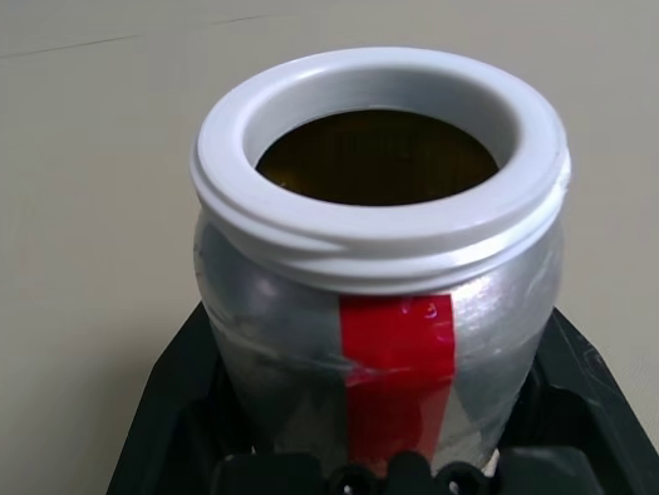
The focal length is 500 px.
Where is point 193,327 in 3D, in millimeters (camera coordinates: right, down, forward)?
(-27, 16, 97)

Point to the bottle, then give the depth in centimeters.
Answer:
(380, 255), 6.2 centimeters

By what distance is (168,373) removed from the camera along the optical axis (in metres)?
0.09

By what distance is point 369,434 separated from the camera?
0.242ft

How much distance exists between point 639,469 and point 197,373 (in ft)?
0.23

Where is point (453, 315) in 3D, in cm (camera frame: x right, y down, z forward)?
(1.7, 0.9, 6.6)

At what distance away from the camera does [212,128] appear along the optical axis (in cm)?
7.8

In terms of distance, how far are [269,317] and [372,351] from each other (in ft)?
0.05

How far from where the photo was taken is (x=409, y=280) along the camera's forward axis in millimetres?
64

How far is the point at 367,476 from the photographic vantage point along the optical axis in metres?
0.06

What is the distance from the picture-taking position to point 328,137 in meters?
0.10

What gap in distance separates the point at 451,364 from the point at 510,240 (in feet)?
0.06

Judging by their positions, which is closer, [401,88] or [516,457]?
[516,457]

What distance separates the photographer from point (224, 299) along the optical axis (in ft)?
0.24

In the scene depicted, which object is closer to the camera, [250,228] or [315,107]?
[250,228]

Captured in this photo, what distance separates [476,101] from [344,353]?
0.05 meters

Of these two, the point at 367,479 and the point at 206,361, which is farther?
the point at 206,361

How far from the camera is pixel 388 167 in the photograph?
9.8 cm
